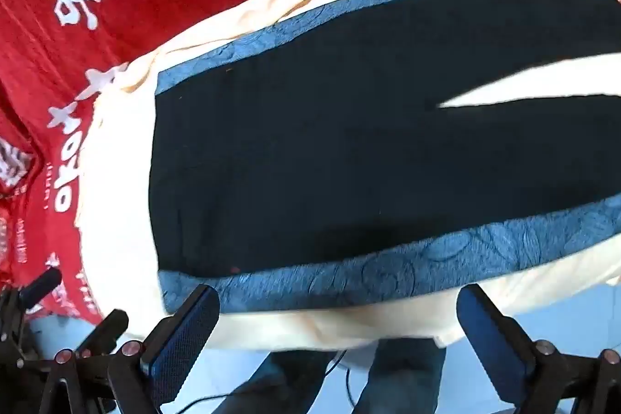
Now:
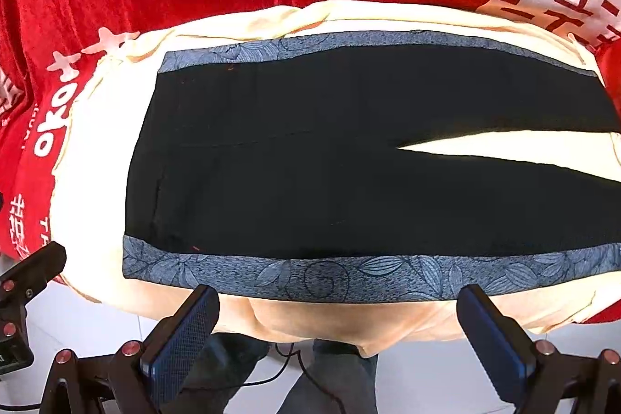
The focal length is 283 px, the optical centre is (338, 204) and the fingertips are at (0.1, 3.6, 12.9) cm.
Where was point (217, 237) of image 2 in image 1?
[251, 252]
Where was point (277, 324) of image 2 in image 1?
[343, 331]
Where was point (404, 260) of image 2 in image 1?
[472, 234]
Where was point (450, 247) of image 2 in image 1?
[515, 212]
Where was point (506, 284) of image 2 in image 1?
[584, 238]
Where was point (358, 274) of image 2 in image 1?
[422, 262]
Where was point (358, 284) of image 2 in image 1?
[425, 272]
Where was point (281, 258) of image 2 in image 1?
[331, 260]
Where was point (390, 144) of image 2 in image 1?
[427, 105]
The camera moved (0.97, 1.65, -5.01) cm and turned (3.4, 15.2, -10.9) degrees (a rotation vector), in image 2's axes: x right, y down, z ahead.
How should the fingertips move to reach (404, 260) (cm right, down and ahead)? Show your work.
In image 1: (472, 234)
Lens distortion: too large to triangulate
Estimated depth ≈ 29.5 cm
Right of the camera ≈ 7.1 cm
Down from the camera ≈ 6.0 cm
From the fingertips = (right, down, depth) - fingertips = (7.1, 6.0, 29.5) - (0.1, 3.6, 12.9) = (7.0, 2.4, 16.6) cm
If I closed now, would that point be between the fingertips? no
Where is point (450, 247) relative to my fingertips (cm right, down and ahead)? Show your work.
In image 1: (515, 212)
Lens distortion: too large to triangulate
Estimated depth ≈ 29.1 cm
Right of the camera ≈ 12.3 cm
Down from the camera ≈ 4.7 cm
From the fingertips = (right, down, depth) - fingertips = (12.3, 4.7, 29.1) - (0.1, 3.6, 12.9) = (12.2, 1.1, 16.2) cm
If I closed now, would that point be between the fingertips? no
